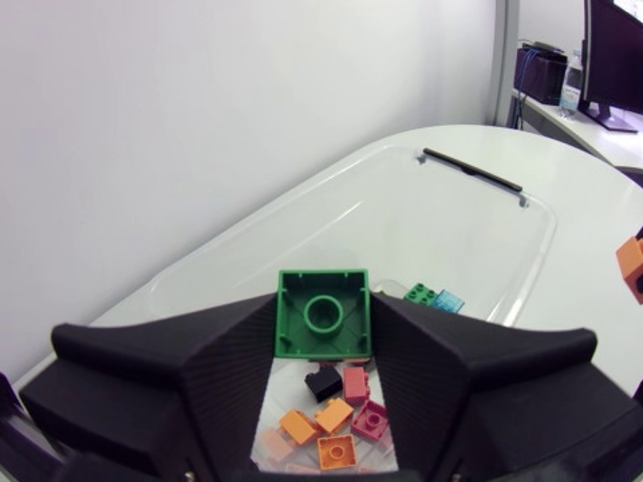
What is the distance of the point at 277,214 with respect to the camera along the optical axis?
0.768ft

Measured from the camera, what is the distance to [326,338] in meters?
0.100

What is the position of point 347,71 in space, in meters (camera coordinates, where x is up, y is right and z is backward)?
(0.345, 0.054, -0.551)

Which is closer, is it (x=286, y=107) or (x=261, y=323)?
(x=261, y=323)

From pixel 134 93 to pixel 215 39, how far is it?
0.139 m

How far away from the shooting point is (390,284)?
386 millimetres

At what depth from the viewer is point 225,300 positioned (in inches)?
8.84

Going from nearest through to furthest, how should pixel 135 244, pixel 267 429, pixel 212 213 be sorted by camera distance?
pixel 267 429 → pixel 135 244 → pixel 212 213

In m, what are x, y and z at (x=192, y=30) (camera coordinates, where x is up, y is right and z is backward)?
(0.282, -0.178, -0.311)

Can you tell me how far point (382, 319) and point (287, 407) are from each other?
25.0 centimetres

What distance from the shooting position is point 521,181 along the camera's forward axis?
0.530 m

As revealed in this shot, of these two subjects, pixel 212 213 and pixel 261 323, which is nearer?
pixel 261 323

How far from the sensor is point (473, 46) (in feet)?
2.980

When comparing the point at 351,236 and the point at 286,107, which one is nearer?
the point at 351,236

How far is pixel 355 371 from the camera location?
27.2 cm

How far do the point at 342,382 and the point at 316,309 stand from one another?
8.06 inches

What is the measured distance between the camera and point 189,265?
19.6 centimetres

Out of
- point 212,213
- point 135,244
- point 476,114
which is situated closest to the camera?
point 135,244

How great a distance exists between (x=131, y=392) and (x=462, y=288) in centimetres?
33.3

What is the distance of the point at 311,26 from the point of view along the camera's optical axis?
0.440 meters

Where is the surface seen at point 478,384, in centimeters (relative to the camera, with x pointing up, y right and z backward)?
(-2.2, 2.4, -3.8)

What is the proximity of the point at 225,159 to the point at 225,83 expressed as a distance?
0.402ft

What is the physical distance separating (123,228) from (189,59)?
256 millimetres
